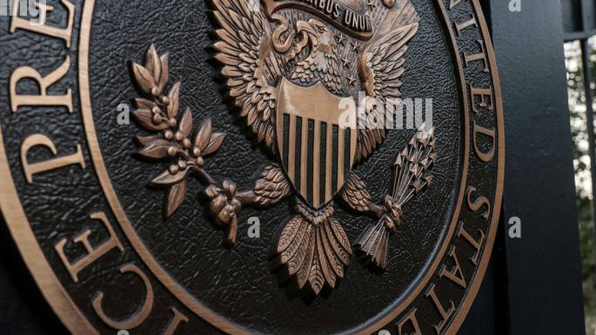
If I'm looking through this camera, how far away is the shield on eagle's chest at (316, 139)? [cm] A rough figure will do. -> 90
Do you think the spot at (434, 86) or the olive branch at (191, 150) is closer to the camera? -> olive branch at (191, 150)
Estimate depth: the eagle wing at (243, 51). [cm] A rough figure will do. -> 86
the depth at the circular seal at (239, 104)? [cm] A rough figure will do. -> 85
Estimate depth: the spot at (294, 161). [cm] A rough figure will do. -> 88
At what distance from the camera does the spot at (261, 180) appear? [cm] A rough figure will do. -> 86
In three-dimensional space, how far apart are the eagle wing at (243, 51) and the circular seal at (239, 104)? [cm] A rough figure will do. -> 5
